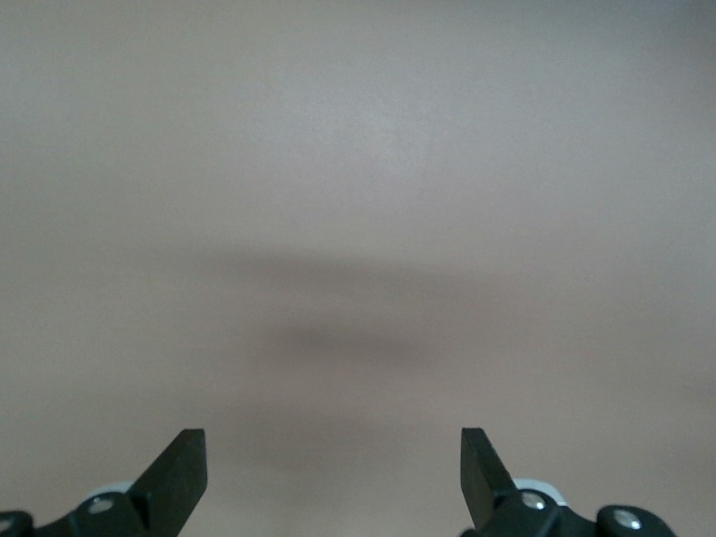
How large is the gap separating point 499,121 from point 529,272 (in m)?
0.185

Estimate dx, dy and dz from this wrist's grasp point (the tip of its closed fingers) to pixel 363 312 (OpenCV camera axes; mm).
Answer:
(12, -13, 380)

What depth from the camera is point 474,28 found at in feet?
1.581

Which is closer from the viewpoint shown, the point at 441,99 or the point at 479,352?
the point at 441,99

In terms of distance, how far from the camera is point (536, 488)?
0.580m

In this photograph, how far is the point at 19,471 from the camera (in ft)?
1.909

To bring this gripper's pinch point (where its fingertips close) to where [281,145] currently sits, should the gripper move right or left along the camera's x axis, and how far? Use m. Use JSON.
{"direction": "left", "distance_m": 0.083}

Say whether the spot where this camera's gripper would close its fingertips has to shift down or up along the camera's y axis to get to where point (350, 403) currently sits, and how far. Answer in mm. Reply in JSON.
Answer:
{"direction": "down", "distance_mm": 108}

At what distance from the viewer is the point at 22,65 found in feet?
1.593

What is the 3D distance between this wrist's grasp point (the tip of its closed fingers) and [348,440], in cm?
44.4

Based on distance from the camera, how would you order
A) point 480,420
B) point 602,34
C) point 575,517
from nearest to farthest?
point 575,517, point 602,34, point 480,420

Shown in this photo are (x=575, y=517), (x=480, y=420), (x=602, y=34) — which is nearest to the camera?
(x=575, y=517)

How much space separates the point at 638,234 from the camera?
1.731 feet

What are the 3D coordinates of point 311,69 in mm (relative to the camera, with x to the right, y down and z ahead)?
(-57, -231, 489)

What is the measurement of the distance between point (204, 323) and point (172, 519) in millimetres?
443

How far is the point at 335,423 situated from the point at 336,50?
18.01 inches

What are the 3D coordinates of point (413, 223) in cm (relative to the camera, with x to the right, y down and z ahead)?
(6.2, -6.0, 52.3)

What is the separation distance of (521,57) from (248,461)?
0.608m

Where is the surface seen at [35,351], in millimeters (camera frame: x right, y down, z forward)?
(-418, 100, 550)

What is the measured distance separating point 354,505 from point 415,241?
0.375 m

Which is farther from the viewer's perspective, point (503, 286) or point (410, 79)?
point (503, 286)

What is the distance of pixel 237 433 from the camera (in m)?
0.574

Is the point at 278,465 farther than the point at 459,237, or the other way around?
the point at 278,465

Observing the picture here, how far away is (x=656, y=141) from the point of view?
0.507 metres

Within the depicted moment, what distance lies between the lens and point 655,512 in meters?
0.603

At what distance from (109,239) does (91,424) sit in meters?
0.251

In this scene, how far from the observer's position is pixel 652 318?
0.549 m
